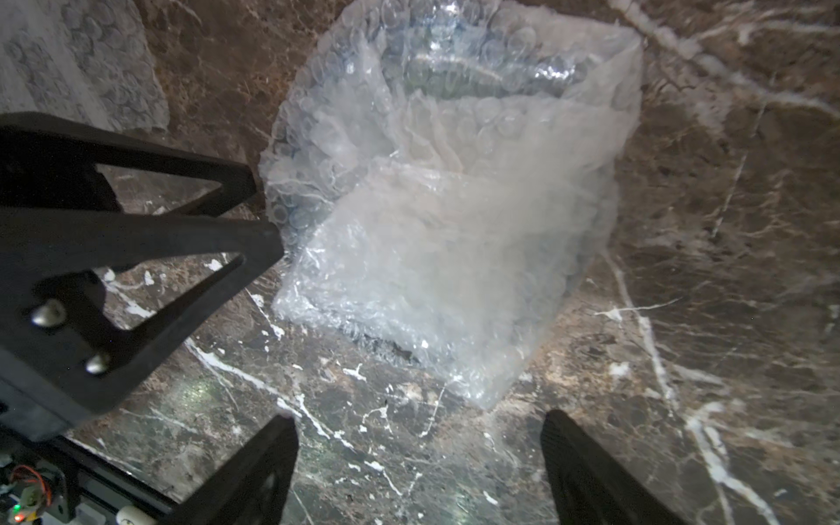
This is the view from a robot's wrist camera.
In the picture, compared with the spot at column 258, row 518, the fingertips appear higher.
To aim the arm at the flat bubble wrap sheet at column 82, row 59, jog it 8.0 inches to the left and 4.3 inches up.
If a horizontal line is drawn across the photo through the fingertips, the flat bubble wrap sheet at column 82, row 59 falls above it.
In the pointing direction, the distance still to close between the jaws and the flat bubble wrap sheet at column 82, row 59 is 5.7 inches.
